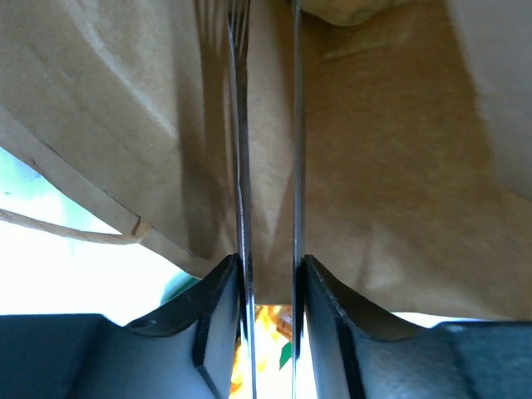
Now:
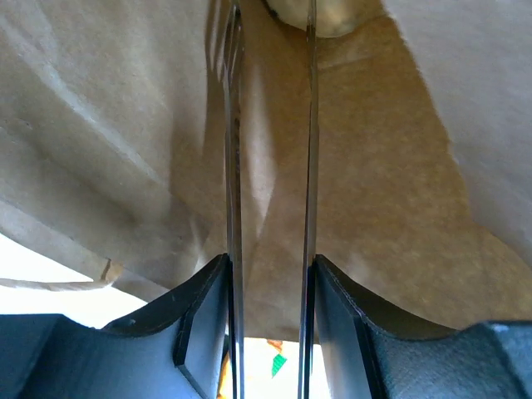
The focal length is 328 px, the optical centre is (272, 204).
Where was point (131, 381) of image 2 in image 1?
on the gripper
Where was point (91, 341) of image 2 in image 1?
on the gripper
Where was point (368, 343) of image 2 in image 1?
on the gripper
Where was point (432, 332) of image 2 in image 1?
on the gripper
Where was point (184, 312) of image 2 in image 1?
on the gripper
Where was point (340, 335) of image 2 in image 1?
on the gripper
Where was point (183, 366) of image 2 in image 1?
on the gripper
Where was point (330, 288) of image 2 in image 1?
on the gripper
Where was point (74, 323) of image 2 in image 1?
on the gripper
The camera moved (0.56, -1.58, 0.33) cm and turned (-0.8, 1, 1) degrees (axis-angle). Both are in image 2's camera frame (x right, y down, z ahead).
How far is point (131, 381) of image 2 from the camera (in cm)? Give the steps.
Match in image 1: it moves with the camera, so can't triangulate
Depth by eye ≈ 5.1 cm
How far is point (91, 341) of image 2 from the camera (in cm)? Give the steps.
Match in image 1: it moves with the camera, so can't triangulate
Depth by eye ≈ 4.0 cm
